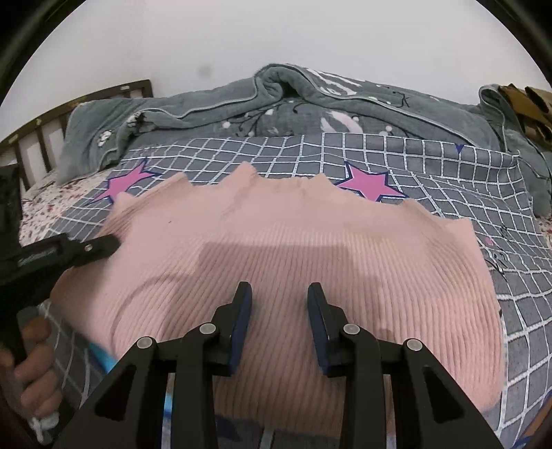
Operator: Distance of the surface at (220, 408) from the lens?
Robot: around 69 mm
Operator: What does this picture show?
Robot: It shows black gripper fingers in front of a pile of pale pink fabric on a checked bed cover.
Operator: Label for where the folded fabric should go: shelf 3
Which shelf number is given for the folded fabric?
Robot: The folded fabric should go on shelf 3.
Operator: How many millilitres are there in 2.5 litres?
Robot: There are 2,500 millilitres in 2.5 litres.
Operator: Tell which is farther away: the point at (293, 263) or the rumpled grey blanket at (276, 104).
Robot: the rumpled grey blanket
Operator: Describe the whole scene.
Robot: A large pale pink piece of fabric is bunched up on a bed with a dark checked cover decorated with pink stars. Two black gripper fingers reach in from the bottom, and another black device is at the left edge. A rumpled grey-green blanket lies along the back, in front of a plain pale wall.
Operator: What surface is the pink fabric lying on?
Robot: A bed with a checked cover
